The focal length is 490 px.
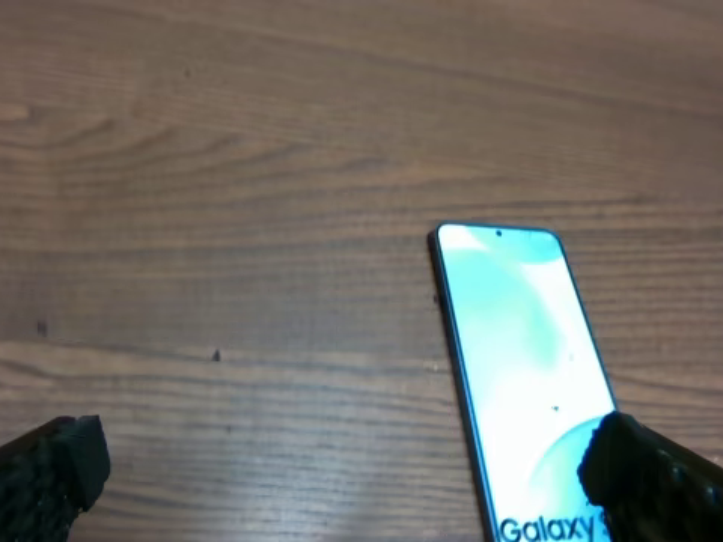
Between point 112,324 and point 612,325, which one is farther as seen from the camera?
point 612,325

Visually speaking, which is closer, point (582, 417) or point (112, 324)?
point (112, 324)

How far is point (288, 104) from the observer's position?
0.918 ft

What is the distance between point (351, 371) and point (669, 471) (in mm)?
144

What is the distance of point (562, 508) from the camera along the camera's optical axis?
20.1 centimetres

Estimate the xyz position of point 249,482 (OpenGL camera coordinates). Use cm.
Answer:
(-4.2, -7.8, -17.8)

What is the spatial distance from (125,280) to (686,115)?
419 mm

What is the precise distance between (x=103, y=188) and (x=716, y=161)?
0.410 meters

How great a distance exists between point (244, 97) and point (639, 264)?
248 millimetres

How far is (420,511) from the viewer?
0.628ft

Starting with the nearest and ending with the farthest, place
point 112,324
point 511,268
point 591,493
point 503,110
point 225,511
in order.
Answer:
point 591,493, point 225,511, point 112,324, point 511,268, point 503,110

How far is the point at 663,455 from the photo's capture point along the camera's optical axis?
80 millimetres

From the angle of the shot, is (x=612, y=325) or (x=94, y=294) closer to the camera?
(x=94, y=294)

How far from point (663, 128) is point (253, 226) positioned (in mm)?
321

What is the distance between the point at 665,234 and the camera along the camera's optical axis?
31.6cm

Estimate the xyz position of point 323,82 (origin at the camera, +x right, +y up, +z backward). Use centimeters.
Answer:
(-2.4, 11.5, -29.7)

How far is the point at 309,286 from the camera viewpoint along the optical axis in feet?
0.740

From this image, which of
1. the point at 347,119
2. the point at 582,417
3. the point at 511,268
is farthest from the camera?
the point at 347,119

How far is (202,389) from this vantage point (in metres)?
0.189

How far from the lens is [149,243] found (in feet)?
0.699

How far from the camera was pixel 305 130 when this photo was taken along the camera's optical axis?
0.273 metres

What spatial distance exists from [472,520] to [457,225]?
138mm

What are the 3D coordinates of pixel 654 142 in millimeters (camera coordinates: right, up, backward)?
(209, 92, -364)
